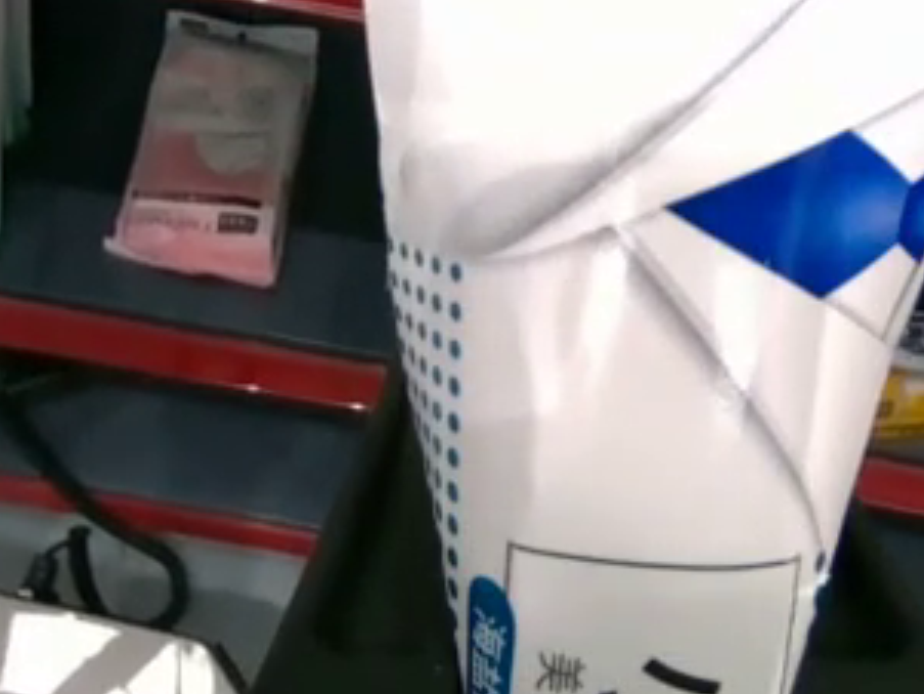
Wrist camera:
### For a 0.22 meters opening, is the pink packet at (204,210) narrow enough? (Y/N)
Y

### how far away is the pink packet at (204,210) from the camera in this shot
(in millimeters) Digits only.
725

